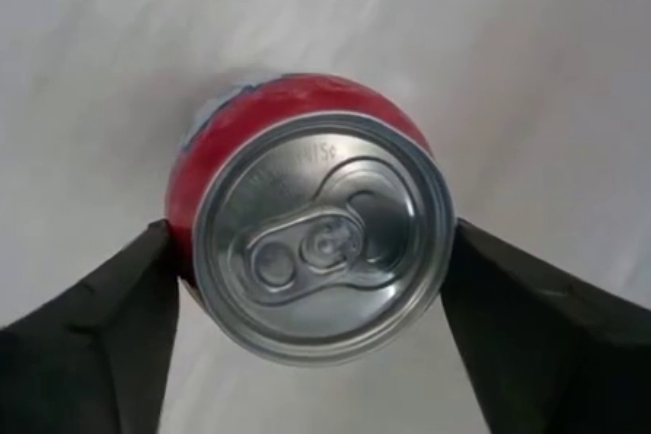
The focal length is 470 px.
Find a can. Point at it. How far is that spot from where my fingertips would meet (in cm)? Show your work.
Where the fingertips would meet: at (305, 251), depth ≈ 10.9 cm
Can: at (312, 217), depth ≈ 10.1 cm
Forward = object depth − fingertip depth = 10.1 − 10.9 = -0.8 cm
Right of the fingertips ≈ 0.1 cm
Down from the fingertips ≈ -0.9 cm
Total distance = √(forward² + right² + down²) = √((-0.8)² + 0.1² + (-0.9)²) = 1.2 cm
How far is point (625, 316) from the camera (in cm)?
6.5
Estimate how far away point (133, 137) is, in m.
0.211
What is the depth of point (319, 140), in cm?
9.9
